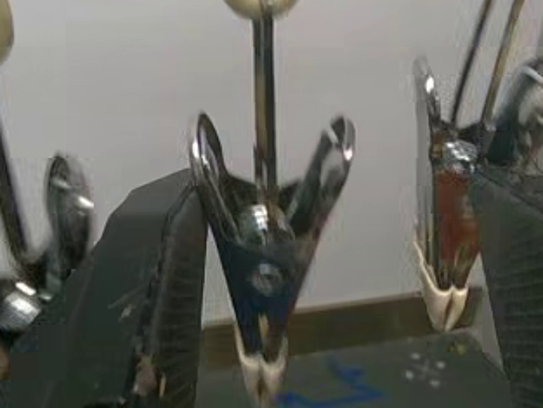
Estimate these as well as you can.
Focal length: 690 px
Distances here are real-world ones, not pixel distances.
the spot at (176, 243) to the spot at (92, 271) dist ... 1.0 cm.
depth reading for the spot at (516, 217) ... 8.6 cm.
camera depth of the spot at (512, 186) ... 9.1 cm.
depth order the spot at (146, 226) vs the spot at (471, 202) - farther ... The spot at (471, 202).
